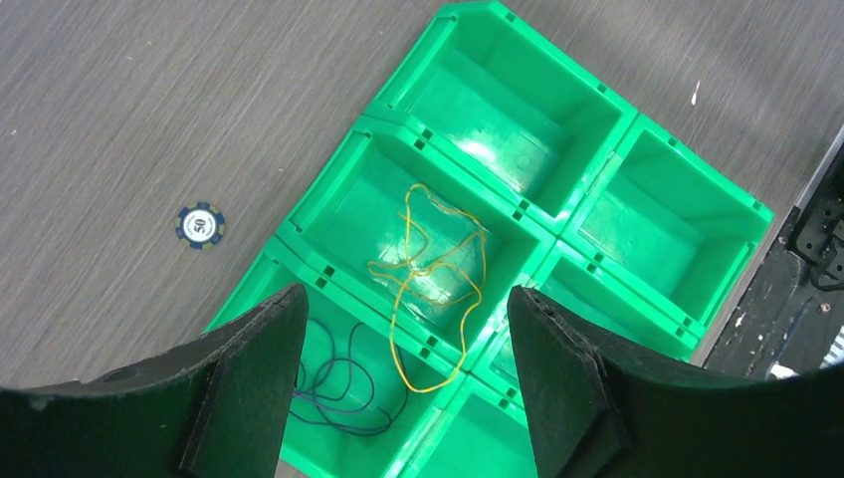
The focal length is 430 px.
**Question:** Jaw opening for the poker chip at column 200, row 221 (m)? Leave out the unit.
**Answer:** 0.040

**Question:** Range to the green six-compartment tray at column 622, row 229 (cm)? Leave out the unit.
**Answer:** 41.0

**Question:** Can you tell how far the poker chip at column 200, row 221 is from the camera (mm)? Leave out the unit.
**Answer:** 366

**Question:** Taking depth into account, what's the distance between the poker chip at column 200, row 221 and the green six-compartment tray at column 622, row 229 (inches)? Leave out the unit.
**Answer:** 15.1

